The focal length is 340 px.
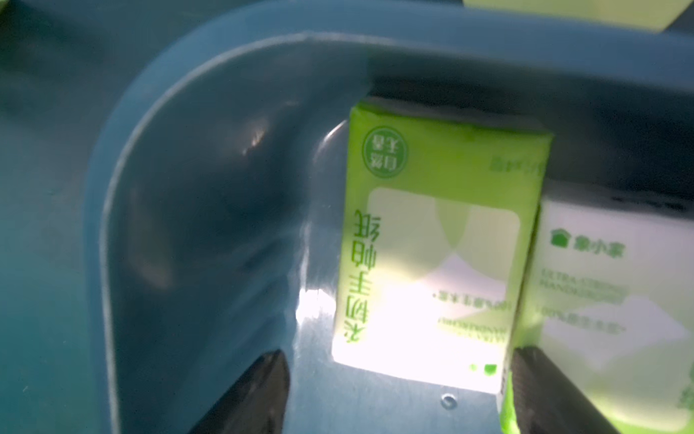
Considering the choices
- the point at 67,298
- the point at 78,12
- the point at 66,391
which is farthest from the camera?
the point at 66,391

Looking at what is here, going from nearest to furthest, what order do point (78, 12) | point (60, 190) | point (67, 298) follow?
point (78, 12), point (60, 190), point (67, 298)

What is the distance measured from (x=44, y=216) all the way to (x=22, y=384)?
0.335ft

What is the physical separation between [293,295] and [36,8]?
14.0 cm

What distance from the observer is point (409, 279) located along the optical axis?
0.301ft

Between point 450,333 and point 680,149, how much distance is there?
0.08 m

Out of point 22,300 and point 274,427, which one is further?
point 22,300

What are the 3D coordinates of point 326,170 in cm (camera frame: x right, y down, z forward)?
(-0.6, -1.6, 12.0)

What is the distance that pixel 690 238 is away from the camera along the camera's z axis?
69 mm

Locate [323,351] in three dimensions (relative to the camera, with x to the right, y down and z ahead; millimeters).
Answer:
(-8, 50, 145)

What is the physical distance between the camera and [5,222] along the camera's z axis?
0.590 ft

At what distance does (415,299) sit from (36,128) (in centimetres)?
17.0

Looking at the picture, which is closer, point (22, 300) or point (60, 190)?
point (60, 190)

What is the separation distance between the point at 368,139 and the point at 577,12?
68mm

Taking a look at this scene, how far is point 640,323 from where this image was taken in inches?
3.02

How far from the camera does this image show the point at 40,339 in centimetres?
20.0

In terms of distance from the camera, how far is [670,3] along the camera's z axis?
0.243ft

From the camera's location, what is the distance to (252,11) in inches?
1.97

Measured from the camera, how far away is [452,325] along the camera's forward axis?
92mm

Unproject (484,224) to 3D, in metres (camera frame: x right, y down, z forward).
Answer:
(0.035, 0.001, 0.082)

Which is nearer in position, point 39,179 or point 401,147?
point 401,147

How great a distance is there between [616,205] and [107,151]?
10.7 centimetres

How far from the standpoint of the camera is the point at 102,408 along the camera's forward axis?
7.9 centimetres
